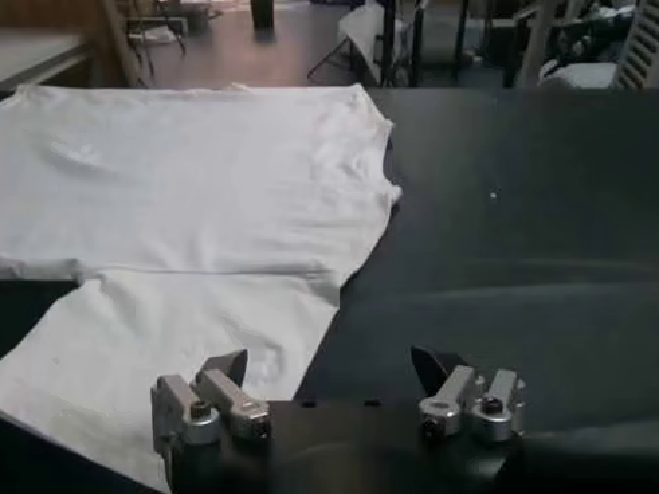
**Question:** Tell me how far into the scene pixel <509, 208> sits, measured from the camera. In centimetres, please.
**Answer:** about 41.4 cm

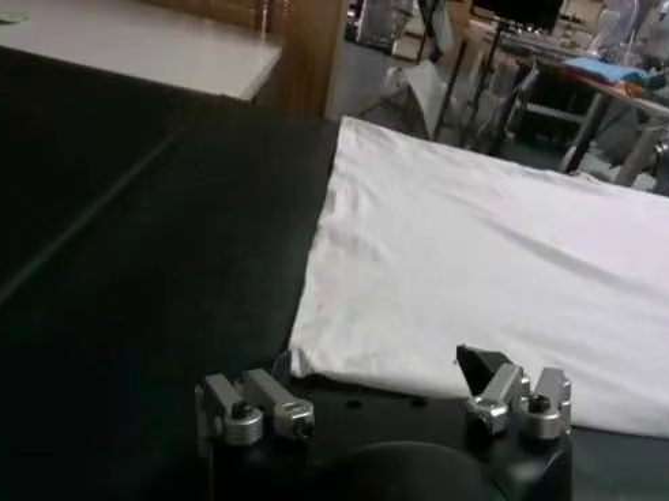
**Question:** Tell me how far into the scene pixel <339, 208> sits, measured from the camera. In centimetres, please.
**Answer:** about 42.6 cm

